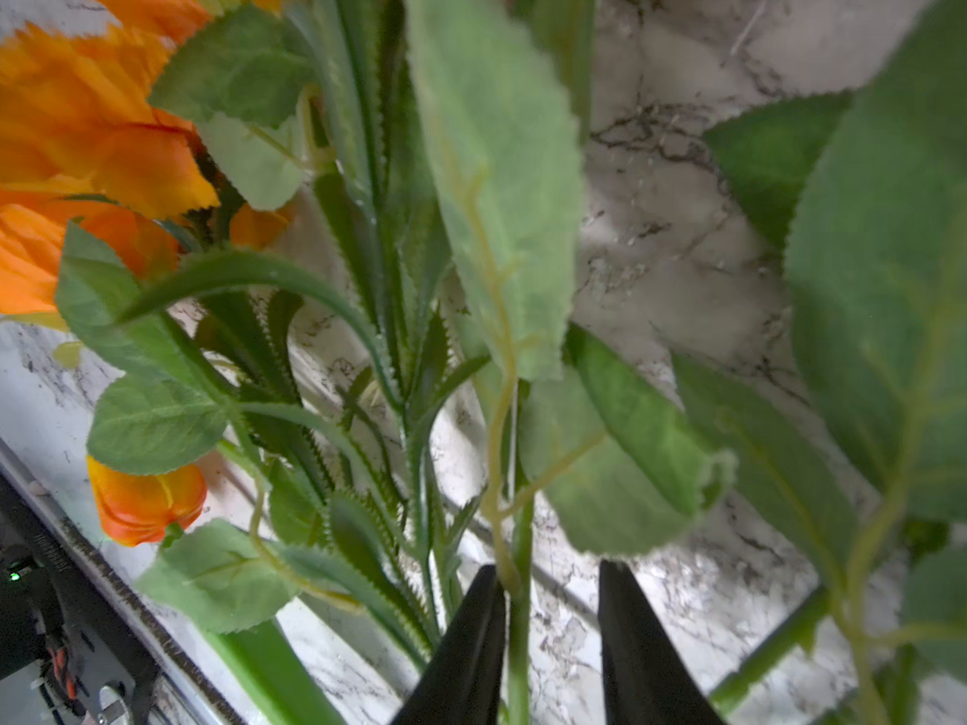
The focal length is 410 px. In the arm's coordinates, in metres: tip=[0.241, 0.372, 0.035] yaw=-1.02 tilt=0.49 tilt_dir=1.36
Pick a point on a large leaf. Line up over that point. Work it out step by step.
Large leaf: pixel (952, 265)
Going straight down, the gripper lands at: (544, 591)
Gap right in the picture ≈ 0.057 m
Gap up in the picture ≈ 0.067 m
Picture right, in the arm's axes = (cos(yaw), sin(yaw)) = (cos(-1.02), sin(-1.02)) = (0.523, -0.852)
Picture up, in the arm's axes = (-sin(yaw), cos(yaw)) = (0.852, 0.523)
Move = gap right * picture right + gap up * picture up = 0.057 * (0.523, -0.852) + 0.067 * (0.852, 0.523) = (0.087, -0.014) m
New position = tip + move = (0.241, 0.372) + (0.087, -0.014) = (0.328, 0.358) m
Distance to move = sqrt(0.087^2 + (-0.014)^2) = 0.088 m
Already lined up (within 0.02 m)? 0.088 >= 0.02, so no
